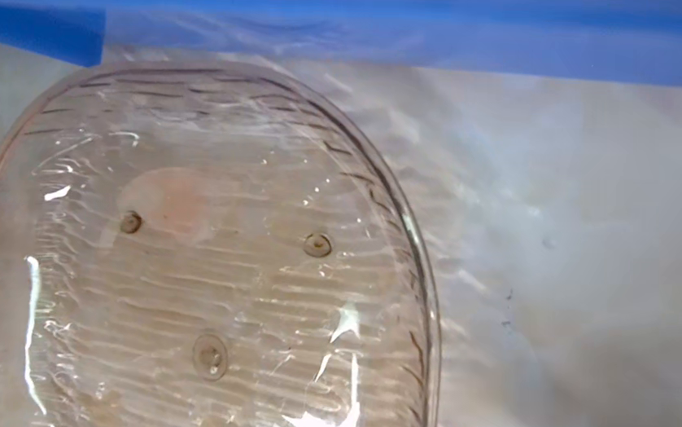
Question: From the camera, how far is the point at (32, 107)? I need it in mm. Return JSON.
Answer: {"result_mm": 191}

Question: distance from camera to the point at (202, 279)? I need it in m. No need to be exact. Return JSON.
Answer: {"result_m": 0.16}

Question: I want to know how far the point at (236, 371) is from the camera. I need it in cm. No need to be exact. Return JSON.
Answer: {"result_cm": 16}

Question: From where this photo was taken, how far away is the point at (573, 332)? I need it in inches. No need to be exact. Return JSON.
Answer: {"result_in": 5}

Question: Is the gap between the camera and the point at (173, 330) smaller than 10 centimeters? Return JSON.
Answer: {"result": false}

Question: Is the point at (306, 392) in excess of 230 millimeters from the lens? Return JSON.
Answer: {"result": false}

